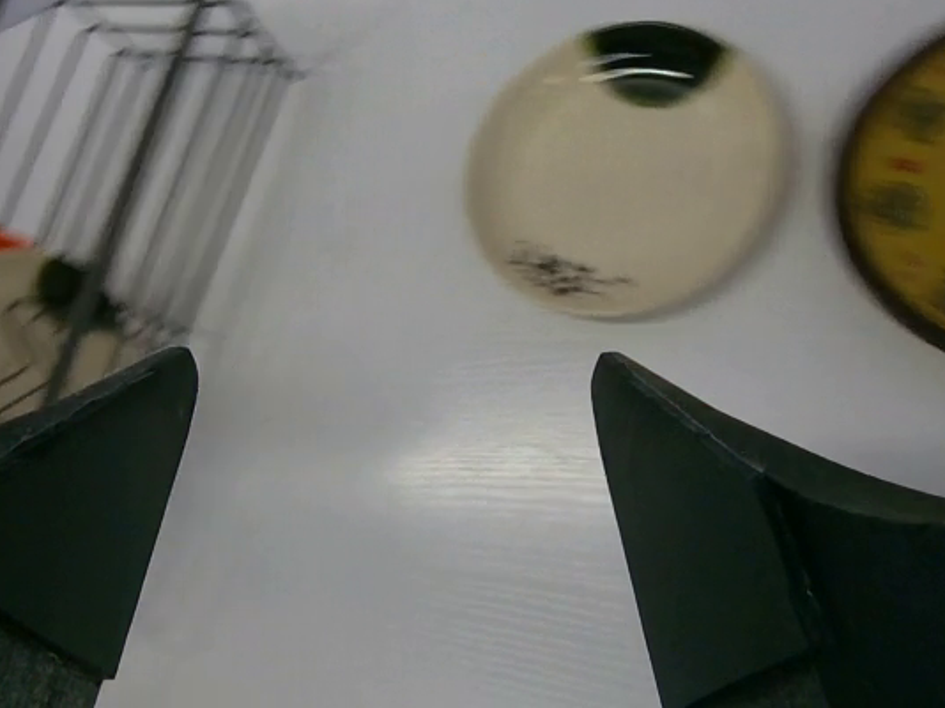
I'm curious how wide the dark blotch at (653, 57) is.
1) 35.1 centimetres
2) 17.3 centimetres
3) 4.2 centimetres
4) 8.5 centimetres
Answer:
3
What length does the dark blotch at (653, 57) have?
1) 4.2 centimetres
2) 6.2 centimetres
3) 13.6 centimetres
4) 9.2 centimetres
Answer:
2
